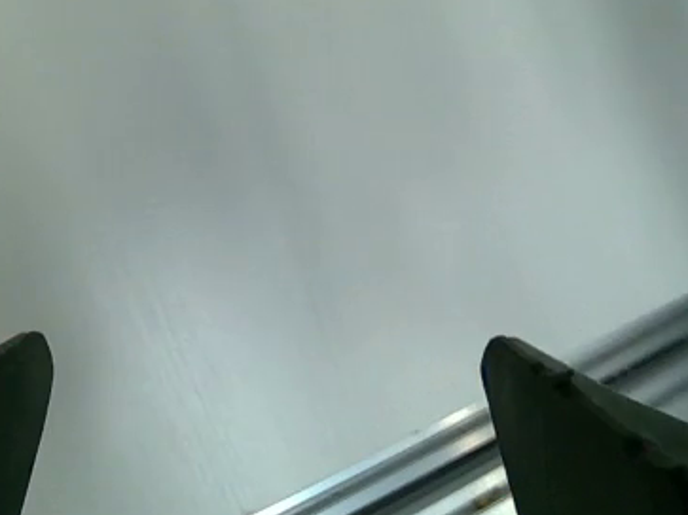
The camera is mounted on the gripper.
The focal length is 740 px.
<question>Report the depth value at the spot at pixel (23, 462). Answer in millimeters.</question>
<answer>It's 126 millimeters away.</answer>
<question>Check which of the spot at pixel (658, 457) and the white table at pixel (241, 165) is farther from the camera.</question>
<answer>It would be the white table at pixel (241, 165).</answer>
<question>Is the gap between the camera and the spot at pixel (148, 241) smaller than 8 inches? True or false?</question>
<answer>false</answer>
